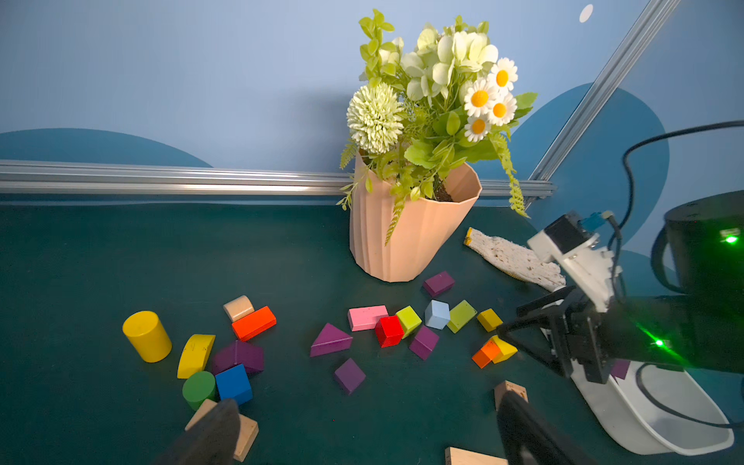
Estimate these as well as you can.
Prompt: If this image is rotated 90 degrees clockwise, would the flowerpot end up above or below the gripper? Return JSON.
Response: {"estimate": "below"}

Prompt: Would the left-right distance between the purple brick at 244,354 and the flowerpot start shrinking if the purple brick at 244,354 rolled toward the left of the picture? Return JSON.
Response: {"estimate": "no"}

Prompt: Turn the image a quarter turn anticlockwise: which of the purple brick at 244,354 or the flowerpot is then nearer the right-hand edge? Return JSON.
Response: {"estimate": "the purple brick"}

Prompt: From the camera's perspective, should a hand pushing the purple brick at 244,354 sideways toward the gripper start on its right or left side? Return JSON.
Response: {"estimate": "left"}

Prompt: In top-left-origin pixel coordinates, would checking whether the y of the flowerpot is below the y of the purple brick at 244,354 numerically return true? Return JSON.
Response: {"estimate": "yes"}

